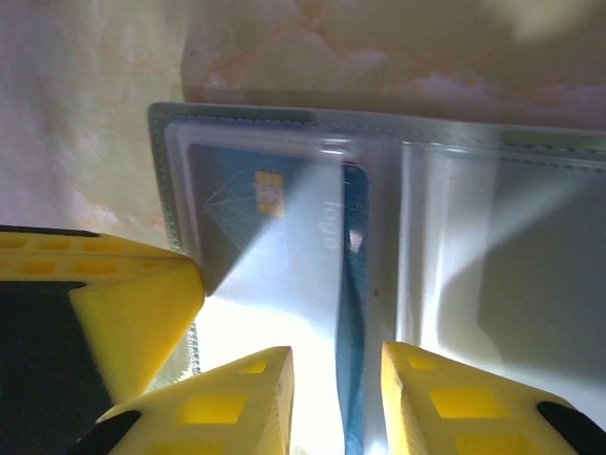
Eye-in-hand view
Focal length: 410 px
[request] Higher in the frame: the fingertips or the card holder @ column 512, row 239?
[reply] The card holder @ column 512, row 239
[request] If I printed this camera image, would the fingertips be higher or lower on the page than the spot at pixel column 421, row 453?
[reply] Higher
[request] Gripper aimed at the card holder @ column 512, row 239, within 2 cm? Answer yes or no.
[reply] No
